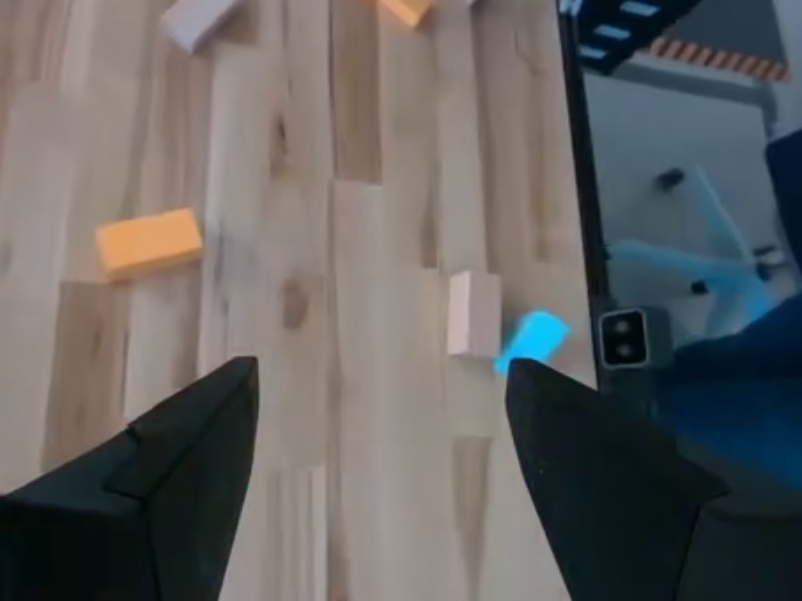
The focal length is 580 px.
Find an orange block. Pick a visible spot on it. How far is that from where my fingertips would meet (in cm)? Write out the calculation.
Where the fingertips would meet: at (393, 387), depth ≈ 11.0 cm
Orange block: at (153, 243), depth ≈ 35.6 cm
Forward = object depth − fingertip depth = 35.6 − 11.0 = 24.6 cm
Right of the fingertips ≈ -12.6 cm
Down from the fingertips ≈ -4.6 cm
Distance = √(forward² + right² + down²) = √(24.6² + (-12.6)² + (-4.6)²) = 28.0 cm
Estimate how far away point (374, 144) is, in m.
0.451
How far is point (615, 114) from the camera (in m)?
1.661
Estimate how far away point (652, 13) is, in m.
0.680
